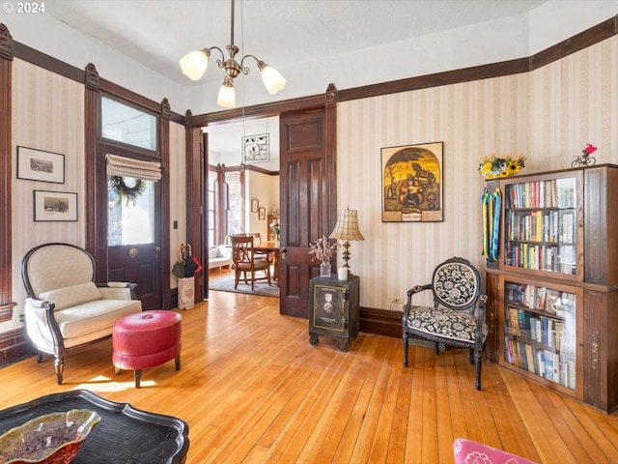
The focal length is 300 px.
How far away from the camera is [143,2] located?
295 centimetres

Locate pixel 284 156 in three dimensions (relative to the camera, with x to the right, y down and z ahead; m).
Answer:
(-0.35, -1.08, 4.30)

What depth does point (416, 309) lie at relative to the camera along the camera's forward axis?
298cm

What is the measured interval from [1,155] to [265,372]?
125 inches

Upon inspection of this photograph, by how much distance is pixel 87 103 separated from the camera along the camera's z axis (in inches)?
139

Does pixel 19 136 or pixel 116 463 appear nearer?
pixel 116 463

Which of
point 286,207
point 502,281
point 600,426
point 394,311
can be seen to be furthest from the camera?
point 286,207

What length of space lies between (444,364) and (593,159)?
218cm

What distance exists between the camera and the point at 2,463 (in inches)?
40.3

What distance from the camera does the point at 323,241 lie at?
3.70 m

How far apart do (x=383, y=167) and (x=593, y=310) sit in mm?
2276

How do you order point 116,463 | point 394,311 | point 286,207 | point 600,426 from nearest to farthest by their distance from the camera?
point 116,463 → point 600,426 → point 394,311 → point 286,207

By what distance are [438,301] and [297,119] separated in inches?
115

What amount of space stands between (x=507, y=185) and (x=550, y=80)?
1.17 meters

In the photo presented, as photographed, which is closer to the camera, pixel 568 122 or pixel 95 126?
pixel 568 122

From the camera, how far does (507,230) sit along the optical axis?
2793 millimetres

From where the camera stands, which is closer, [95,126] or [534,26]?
[534,26]

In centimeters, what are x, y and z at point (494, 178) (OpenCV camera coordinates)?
(174, -50, 284)

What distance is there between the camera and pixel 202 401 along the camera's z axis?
7.46 ft

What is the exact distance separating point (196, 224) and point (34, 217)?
220 cm

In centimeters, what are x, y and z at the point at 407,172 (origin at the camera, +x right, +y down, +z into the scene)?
(114, -69, 351)

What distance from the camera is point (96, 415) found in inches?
49.5

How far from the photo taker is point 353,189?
381 centimetres
